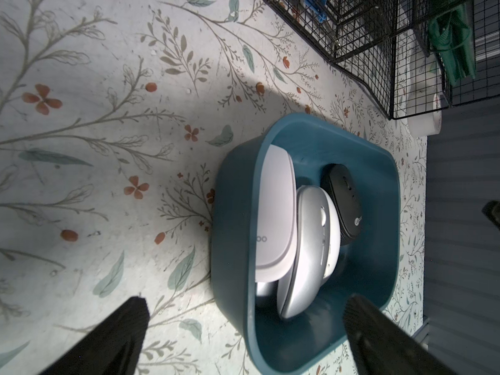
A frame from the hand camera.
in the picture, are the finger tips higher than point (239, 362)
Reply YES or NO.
YES.
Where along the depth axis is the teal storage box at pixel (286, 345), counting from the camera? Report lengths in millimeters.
Looks like 156 mm.
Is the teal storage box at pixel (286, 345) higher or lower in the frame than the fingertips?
The teal storage box at pixel (286, 345) is lower in the frame.
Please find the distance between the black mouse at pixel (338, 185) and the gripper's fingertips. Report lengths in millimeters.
It measures 204 mm.
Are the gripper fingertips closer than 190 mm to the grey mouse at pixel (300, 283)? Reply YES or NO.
YES
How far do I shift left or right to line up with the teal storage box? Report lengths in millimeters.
Around 32 mm to the right.
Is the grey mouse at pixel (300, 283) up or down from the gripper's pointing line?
To aim directly at the grey mouse at pixel (300, 283), the end effector must shift, in its own frame, down.
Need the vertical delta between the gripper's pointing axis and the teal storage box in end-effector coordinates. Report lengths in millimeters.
I'd say 81 mm down.
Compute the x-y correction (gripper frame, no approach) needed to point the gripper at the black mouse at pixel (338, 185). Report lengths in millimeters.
It's 116 mm to the right and 25 mm down.
